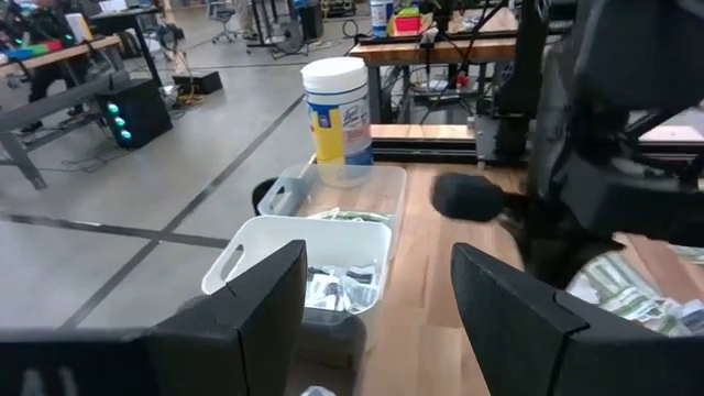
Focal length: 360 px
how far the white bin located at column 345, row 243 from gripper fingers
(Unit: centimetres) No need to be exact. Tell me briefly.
Distance is 35 cm.

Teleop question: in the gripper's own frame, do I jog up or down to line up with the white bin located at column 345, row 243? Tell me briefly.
It's down.

